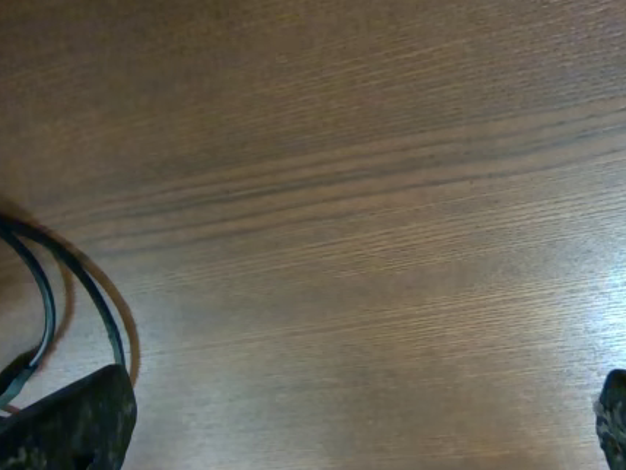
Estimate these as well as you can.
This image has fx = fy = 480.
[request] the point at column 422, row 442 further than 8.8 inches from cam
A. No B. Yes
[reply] B
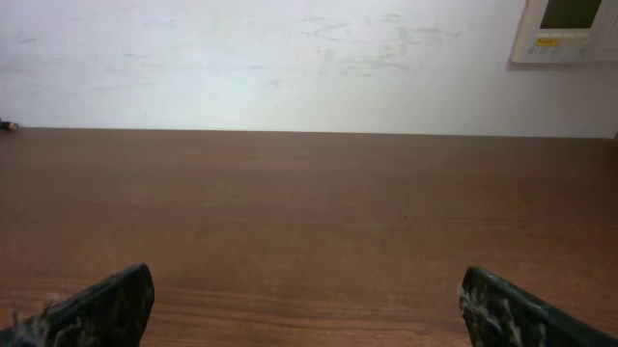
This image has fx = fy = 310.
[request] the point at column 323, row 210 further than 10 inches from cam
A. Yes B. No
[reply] A
